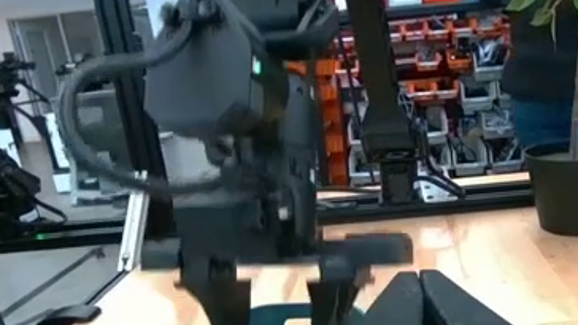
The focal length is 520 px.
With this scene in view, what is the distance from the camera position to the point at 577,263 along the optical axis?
494mm

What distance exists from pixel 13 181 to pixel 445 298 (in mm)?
832

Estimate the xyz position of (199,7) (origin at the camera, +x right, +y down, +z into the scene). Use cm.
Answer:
(-4.6, -8.1, 28.8)

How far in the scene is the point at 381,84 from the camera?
2.164 ft

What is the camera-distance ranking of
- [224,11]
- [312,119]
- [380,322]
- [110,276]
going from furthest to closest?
1. [110,276]
2. [312,119]
3. [224,11]
4. [380,322]

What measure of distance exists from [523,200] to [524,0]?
28.0cm

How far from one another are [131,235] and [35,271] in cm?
267.4

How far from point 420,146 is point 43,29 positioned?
4744 mm

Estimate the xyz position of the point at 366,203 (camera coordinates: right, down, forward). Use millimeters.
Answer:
(114, 61, 749)

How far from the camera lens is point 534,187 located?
0.601 m

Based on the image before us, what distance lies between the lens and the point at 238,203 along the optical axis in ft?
0.981

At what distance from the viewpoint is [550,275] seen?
48.2cm

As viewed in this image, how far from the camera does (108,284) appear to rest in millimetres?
651

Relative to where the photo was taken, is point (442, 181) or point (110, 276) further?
point (442, 181)

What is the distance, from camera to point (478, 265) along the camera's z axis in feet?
1.750

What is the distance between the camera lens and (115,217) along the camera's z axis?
2.778 feet

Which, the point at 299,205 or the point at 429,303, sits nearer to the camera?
the point at 429,303

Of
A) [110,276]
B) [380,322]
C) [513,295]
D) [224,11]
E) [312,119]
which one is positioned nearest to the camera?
[380,322]

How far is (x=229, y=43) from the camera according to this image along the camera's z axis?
280mm

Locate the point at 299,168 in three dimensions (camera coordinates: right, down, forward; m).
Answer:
(0.008, 0.004, 0.333)

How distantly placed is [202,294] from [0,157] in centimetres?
58.3

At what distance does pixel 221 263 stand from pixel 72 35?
4.891 m
